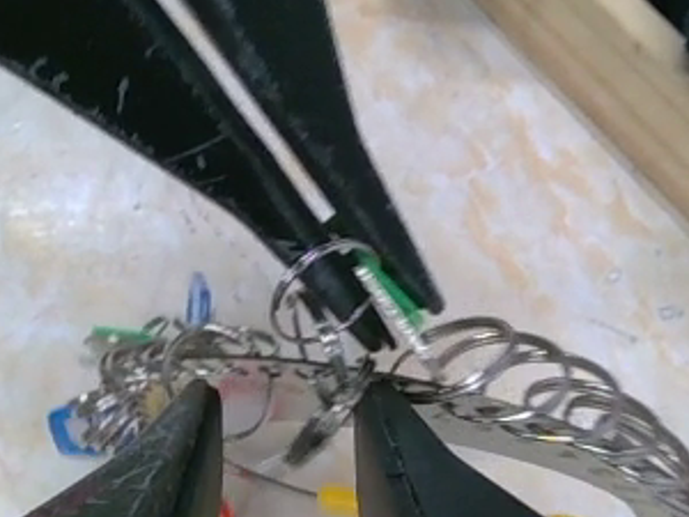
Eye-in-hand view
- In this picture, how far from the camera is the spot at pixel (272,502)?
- Looks like 28.4 centimeters.
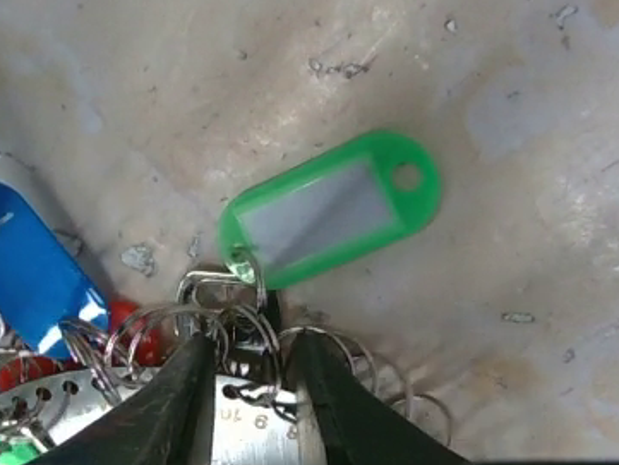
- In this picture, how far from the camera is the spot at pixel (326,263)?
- Looks like 14.3 centimeters.
